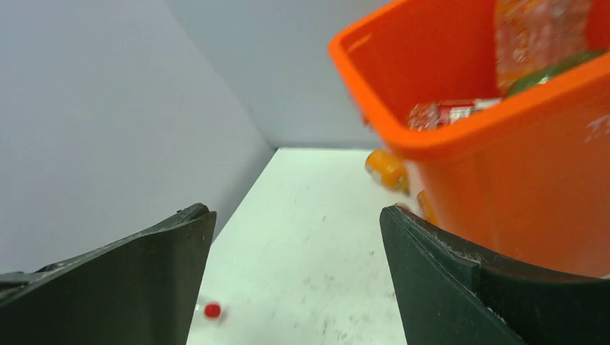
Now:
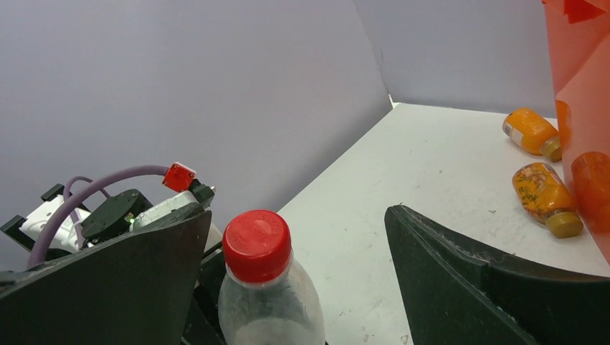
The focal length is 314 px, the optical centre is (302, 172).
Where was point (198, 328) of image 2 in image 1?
moved
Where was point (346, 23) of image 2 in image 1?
[206, 84]
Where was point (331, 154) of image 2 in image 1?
[222, 214]
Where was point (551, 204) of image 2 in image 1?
hidden
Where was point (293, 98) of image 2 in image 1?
[166, 170]
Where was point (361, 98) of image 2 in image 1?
[239, 150]
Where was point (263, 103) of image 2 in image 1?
[131, 185]
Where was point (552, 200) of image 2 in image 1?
hidden
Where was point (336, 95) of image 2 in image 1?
[212, 155]
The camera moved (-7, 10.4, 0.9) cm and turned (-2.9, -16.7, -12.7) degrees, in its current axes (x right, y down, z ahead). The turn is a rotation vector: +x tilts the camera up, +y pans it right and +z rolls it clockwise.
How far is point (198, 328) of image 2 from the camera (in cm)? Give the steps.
Same point in image 1: it moved, so can't triangulate
Depth by eye ≈ 21.0 cm
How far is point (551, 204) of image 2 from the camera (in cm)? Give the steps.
Same point in image 1: hidden, so can't triangulate
Depth by eye ≈ 46.1 cm
